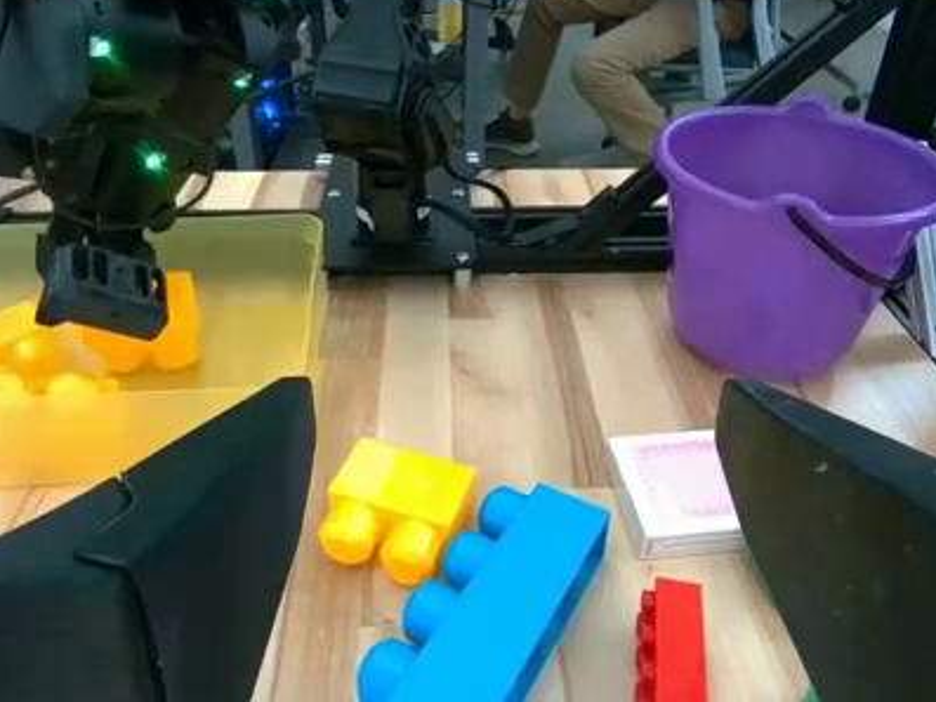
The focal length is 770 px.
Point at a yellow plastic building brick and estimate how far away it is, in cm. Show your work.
Pixel: (399, 491)
Endpoints: (329, 490), (452, 531)
Size in pixels = sqrt((452 - 329)^2 + (531 - 490)^2) = 130 px
True size ≈ 6.3 cm
Distance = focal length * true size / size in pixels = 770 * 6.3 / 130 = 37.3 cm
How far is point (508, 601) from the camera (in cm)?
31.6
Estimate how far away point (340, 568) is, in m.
0.37
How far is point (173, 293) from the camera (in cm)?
46.9
